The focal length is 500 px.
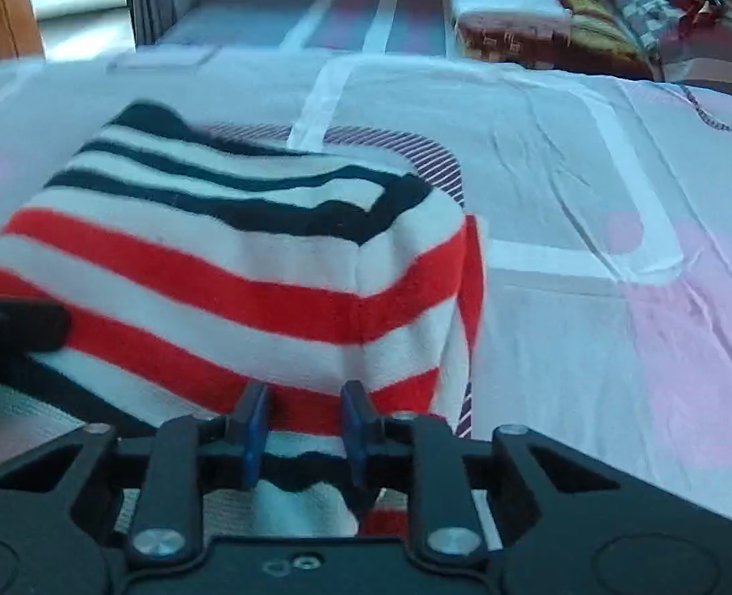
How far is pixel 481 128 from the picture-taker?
1.107ft

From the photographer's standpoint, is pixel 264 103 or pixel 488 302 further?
pixel 264 103

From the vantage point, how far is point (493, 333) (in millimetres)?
224

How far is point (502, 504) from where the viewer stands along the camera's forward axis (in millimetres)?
84

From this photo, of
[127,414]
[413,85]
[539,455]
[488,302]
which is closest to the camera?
[539,455]

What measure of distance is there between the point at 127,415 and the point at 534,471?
0.403 feet

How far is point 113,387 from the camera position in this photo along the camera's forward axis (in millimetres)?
149

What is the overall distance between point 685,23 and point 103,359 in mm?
1445

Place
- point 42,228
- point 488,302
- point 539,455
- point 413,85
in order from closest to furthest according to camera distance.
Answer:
point 539,455
point 42,228
point 488,302
point 413,85

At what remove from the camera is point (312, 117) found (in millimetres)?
339

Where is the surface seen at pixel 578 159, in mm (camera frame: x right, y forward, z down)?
(150, 318, -95)

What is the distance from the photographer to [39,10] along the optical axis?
2.557m

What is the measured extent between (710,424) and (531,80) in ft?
1.066

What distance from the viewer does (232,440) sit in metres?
0.100

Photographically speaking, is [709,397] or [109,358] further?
[709,397]

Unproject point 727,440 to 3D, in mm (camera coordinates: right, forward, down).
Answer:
(175, 185, 68)

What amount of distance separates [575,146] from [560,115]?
0.147ft

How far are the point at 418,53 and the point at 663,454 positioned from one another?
1170mm

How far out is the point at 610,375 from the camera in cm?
20.9

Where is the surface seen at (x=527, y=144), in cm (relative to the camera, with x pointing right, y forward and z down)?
(11.5, 32.6, -10.5)

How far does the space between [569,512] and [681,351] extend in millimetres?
203

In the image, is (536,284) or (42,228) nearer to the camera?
(42,228)

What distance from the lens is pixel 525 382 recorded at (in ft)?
0.680
